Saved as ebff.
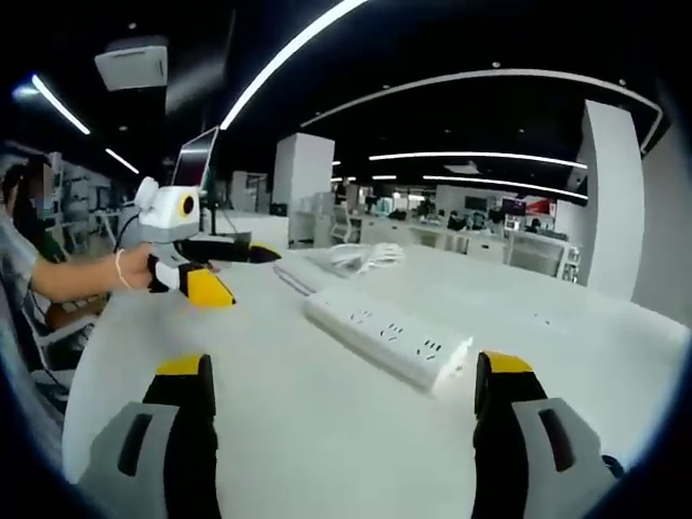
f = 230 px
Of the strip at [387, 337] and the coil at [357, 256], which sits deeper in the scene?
coil

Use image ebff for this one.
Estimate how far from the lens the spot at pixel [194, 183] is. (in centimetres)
65.7

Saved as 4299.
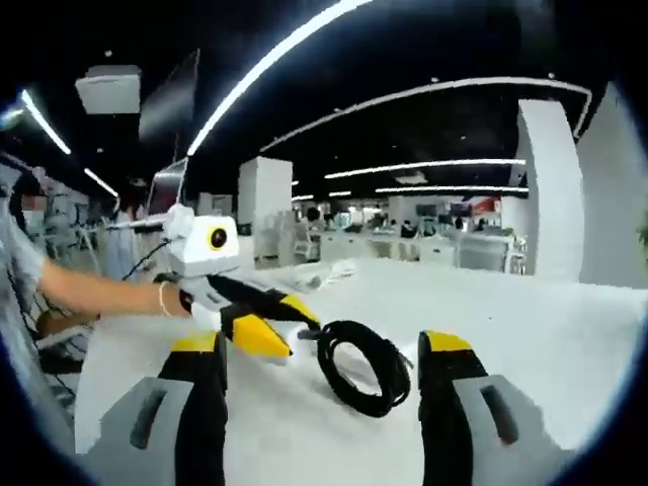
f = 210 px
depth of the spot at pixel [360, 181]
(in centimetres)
577.8

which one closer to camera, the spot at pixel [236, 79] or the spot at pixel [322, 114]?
spot at pixel [236, 79]

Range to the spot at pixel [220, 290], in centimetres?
21.6

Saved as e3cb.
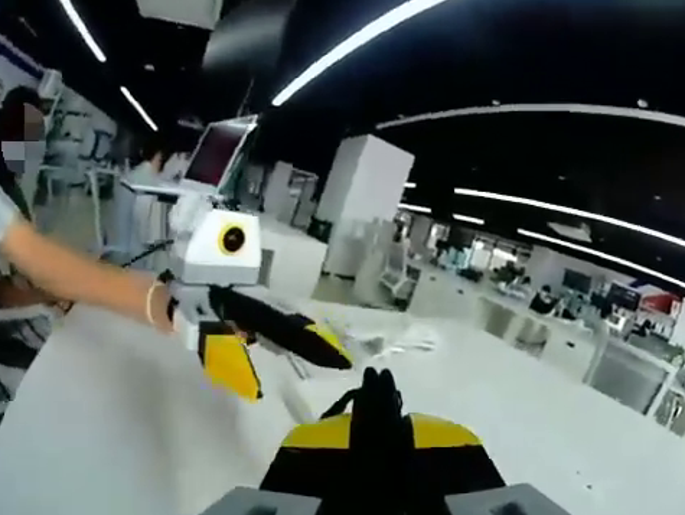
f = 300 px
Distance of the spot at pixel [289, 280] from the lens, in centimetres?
222.0

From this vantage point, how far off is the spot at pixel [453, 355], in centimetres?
64.0

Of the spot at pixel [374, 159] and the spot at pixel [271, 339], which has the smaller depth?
spot at pixel [271, 339]

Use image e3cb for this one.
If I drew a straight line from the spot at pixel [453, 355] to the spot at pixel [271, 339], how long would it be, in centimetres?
53.7

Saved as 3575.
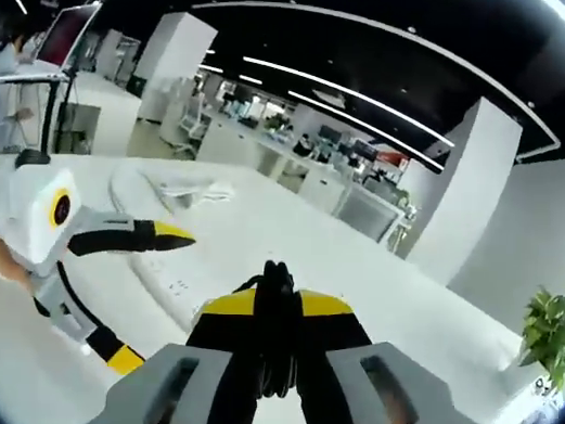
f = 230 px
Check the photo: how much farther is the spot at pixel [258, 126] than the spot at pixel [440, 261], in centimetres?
193.9

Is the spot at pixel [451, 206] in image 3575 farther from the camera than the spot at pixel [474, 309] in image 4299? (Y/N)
Y.

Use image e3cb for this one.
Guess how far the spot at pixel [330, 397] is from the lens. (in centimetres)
30.0

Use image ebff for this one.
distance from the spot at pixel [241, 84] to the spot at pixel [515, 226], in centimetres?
556.4

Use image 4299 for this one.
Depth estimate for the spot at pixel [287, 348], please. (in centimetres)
14.2

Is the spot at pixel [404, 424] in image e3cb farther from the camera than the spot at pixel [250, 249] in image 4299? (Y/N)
N.

